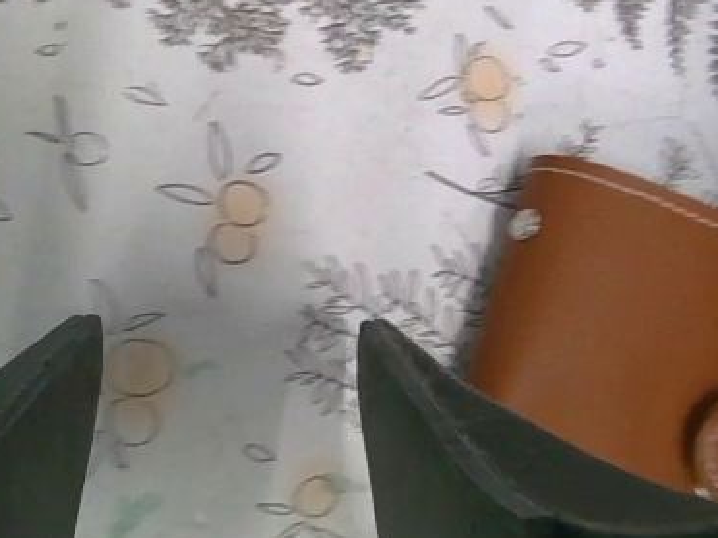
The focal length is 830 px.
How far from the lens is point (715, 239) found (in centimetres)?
17.6

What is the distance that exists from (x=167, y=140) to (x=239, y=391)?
50 millimetres

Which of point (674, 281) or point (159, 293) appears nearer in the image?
point (159, 293)

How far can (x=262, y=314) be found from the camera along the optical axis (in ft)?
0.526

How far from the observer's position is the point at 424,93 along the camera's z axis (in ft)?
0.577

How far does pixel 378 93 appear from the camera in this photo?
17.2cm

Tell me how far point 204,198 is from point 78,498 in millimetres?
59

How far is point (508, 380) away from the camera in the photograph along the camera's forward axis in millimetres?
166

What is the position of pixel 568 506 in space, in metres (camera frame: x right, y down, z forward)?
(0.017, 0.020, 0.075)

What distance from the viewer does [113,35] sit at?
150 millimetres

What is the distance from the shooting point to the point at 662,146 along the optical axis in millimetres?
200

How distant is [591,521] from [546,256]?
104 millimetres

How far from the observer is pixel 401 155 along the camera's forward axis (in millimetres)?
173

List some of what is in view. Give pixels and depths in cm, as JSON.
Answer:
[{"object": "card holder", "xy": [657, 322], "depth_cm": 17.2}]

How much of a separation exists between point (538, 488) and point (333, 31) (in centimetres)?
11.3

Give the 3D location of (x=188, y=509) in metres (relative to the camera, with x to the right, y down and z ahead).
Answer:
(-0.032, 0.045, 0.154)
